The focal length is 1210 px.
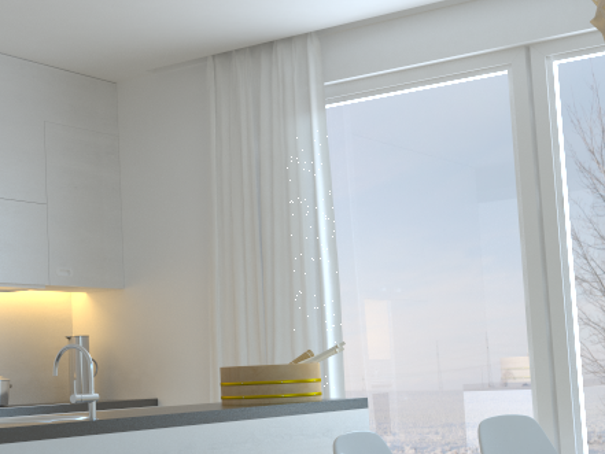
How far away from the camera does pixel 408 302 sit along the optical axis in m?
5.81

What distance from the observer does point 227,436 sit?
3.81m

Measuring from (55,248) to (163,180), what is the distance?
727mm

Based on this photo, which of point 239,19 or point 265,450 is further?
point 239,19

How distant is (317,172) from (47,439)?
3.03 meters

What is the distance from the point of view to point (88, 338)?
650cm

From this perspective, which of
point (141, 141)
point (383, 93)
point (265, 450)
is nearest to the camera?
point (265, 450)

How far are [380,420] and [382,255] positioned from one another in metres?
0.78

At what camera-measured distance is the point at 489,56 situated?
566 cm

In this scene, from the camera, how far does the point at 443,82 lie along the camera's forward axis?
5787 mm

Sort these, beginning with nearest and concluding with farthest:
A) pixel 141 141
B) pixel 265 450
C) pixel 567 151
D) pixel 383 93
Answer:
pixel 265 450 < pixel 567 151 < pixel 383 93 < pixel 141 141

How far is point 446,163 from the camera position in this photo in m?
5.76

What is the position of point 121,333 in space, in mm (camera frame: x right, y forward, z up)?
(-989, 6572, -585)

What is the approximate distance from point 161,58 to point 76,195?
2.78 ft

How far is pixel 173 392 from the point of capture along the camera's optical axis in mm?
6361

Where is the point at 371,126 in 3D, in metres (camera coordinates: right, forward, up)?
(0.33, 5.98, 0.49)

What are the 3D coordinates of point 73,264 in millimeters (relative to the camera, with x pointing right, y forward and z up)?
(-1192, 6243, -193)

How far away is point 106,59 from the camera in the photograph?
621cm

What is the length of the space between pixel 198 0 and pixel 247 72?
899 millimetres

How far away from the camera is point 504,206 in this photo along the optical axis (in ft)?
18.4

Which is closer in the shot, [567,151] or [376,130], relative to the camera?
[567,151]

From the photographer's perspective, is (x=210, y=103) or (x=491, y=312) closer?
(x=491, y=312)

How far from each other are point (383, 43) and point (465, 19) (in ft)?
1.38
